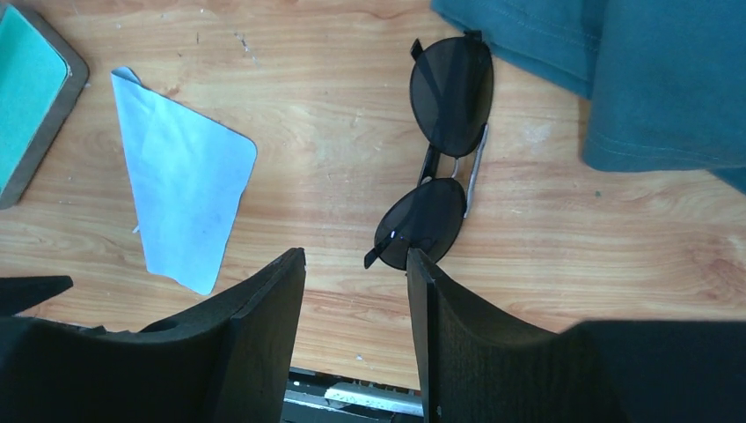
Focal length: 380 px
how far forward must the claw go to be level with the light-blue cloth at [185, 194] Around 10.8 cm
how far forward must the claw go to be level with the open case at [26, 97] Around 17.5 cm
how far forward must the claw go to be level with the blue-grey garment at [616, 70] Around 7.5 cm
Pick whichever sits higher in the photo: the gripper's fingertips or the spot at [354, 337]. The gripper's fingertips
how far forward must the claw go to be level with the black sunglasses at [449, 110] Around 8.8 cm
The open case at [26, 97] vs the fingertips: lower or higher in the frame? Higher
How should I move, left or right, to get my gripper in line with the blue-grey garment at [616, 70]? Right
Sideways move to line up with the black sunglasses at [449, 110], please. 4.8 cm right
